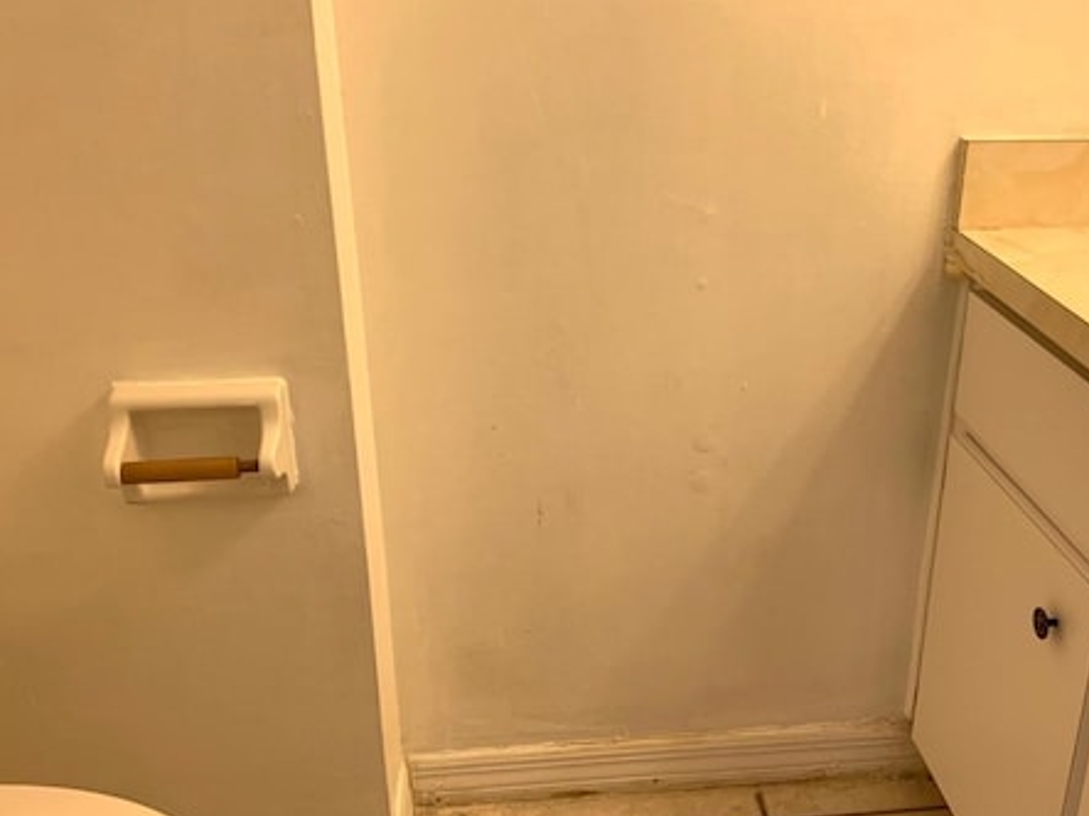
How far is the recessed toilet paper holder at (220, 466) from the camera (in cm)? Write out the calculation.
Edges: (105, 445), (295, 440)
True span ~ 20.5 cm
Apparent span = sqrt((295 - 105)**2 + (445 - 440)**2) = 190 px
Focal length ~ 1180 px
Depth = focal length * true span / apparent span = 1180 * 20.5 / 190 = 127.3 cm
